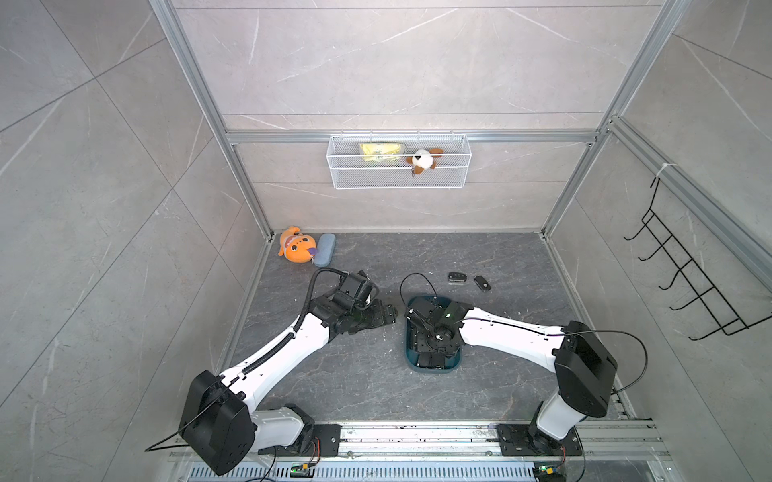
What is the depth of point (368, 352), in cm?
90.4
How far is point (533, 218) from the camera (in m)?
1.24
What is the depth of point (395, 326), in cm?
96.1
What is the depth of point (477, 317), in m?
0.58
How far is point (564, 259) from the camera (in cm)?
119.3
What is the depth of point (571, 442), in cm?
74.6
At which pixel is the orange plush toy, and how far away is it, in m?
(296, 246), 1.070 m
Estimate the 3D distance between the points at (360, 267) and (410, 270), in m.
0.19
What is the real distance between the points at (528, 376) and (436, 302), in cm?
36.7
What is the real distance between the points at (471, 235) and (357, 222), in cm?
48.1
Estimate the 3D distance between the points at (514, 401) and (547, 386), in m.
0.11
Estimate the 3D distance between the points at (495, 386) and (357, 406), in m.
0.39
